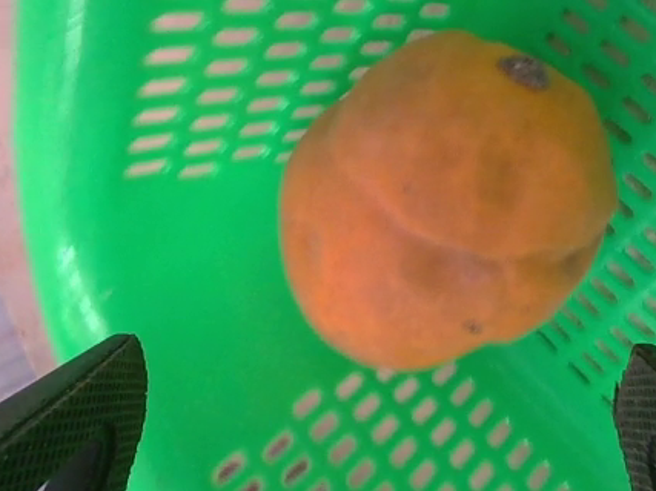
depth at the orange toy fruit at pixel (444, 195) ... 10.1 cm.
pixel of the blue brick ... Not in view.
